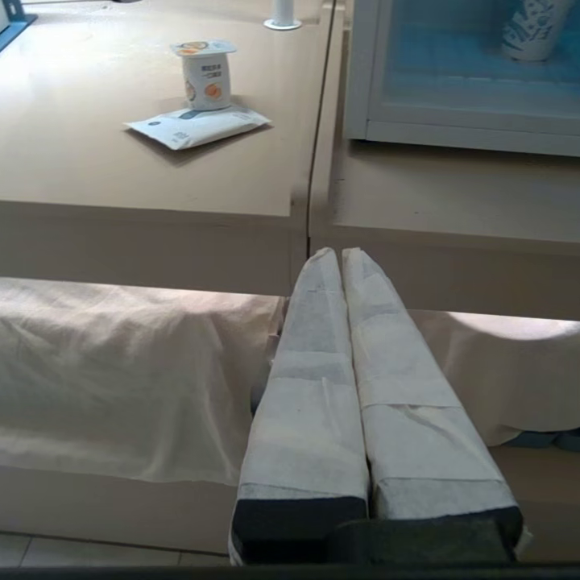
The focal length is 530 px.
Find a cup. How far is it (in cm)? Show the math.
Pixel: (207, 75)
Edges: (203, 41), (208, 109)
Size in the image = sqrt((208 - 203)^2 + (109 - 41)^2) = 68 px
True size ≈ 6.7 cm
Distance = focal length * true size / size in the image = 530 * 6.7 / 68 = 52.2 cm
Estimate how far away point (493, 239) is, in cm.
43.3
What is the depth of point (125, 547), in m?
1.070
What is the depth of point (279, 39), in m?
0.740
